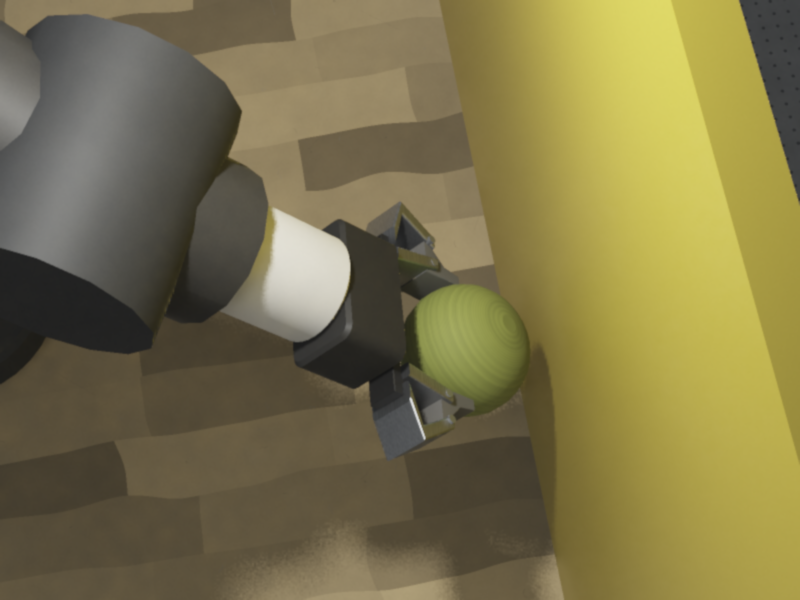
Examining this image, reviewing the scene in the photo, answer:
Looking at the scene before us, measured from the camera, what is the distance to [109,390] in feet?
3.31

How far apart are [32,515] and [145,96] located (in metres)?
0.41

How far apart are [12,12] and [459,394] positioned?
520 mm

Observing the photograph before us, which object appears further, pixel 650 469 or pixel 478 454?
pixel 478 454

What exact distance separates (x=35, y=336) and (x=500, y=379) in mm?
352

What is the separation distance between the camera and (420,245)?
0.84m

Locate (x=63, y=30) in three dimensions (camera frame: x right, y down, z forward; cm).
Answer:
(-14.4, -11.6, 66.5)

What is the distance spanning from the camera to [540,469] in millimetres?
967

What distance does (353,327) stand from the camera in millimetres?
742

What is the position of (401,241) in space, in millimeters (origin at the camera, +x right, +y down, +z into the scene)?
(1, -32, 841)

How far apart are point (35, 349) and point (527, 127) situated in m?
0.39

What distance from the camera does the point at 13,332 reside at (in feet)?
3.25

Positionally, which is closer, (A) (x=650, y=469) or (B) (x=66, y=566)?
(A) (x=650, y=469)

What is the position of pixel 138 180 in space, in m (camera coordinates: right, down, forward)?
(-0.109, -0.050, 0.645)

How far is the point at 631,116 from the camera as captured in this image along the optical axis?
0.55 m

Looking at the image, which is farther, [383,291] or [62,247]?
[383,291]

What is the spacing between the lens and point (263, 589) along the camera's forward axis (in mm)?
958

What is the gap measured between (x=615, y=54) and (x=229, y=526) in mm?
512

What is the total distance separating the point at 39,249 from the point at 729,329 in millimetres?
292

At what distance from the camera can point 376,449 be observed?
992mm

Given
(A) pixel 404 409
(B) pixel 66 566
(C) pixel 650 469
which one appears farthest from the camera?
(B) pixel 66 566

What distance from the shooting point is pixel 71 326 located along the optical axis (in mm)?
689

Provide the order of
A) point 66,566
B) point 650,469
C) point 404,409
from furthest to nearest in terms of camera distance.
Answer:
point 66,566 > point 404,409 > point 650,469
